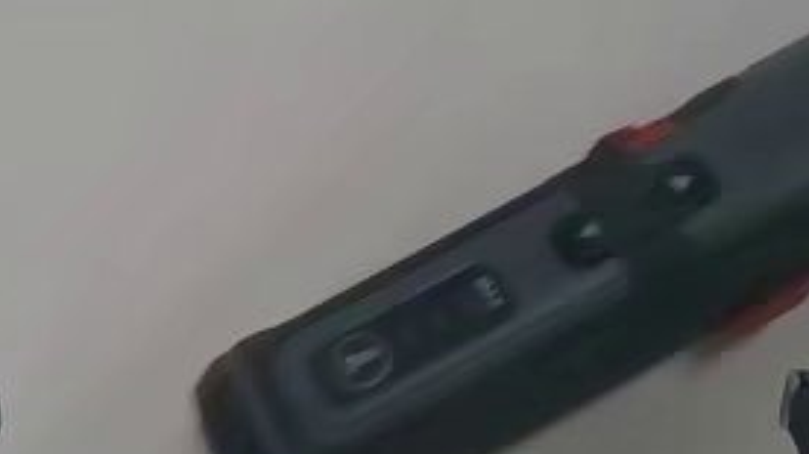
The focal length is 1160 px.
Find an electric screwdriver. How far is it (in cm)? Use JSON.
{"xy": [699, 224], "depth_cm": 16.2}
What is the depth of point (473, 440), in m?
0.164
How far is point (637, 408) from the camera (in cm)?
18.1
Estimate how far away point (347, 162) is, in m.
0.206
